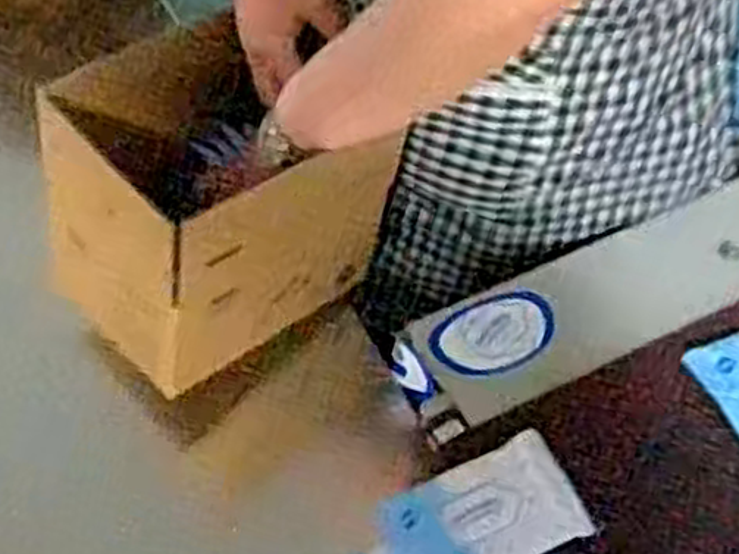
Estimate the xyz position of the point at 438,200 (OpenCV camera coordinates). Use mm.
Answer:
(58, -63, 923)

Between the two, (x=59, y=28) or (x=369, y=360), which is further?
(x=59, y=28)

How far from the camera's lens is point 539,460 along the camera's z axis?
771 millimetres

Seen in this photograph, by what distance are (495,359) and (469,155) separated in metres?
0.16

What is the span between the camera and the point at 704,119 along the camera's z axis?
0.89m

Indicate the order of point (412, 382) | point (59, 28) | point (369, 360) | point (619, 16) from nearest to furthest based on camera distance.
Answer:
point (619, 16) < point (412, 382) < point (369, 360) < point (59, 28)

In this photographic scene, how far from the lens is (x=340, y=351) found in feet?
3.25

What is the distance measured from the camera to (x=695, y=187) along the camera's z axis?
3.105ft

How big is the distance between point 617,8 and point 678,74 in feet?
0.34

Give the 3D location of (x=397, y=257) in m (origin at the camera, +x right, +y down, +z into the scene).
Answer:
(0.024, -0.016, 0.957)

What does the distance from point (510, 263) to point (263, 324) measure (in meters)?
0.23

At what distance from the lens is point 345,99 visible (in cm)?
74.1

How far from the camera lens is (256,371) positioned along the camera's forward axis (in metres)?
1.01

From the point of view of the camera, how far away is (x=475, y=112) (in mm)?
831

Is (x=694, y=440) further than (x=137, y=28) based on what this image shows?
No

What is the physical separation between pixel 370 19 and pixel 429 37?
0.04 m

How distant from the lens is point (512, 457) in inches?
30.10

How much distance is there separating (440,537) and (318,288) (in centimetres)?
26.4

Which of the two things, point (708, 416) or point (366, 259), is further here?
point (366, 259)

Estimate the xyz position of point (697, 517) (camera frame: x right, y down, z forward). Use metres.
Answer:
(0.244, 0.180, 0.799)

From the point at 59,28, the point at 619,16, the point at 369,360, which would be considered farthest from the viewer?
the point at 59,28

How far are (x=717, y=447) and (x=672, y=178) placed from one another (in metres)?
0.23

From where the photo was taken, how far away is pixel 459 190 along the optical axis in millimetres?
902
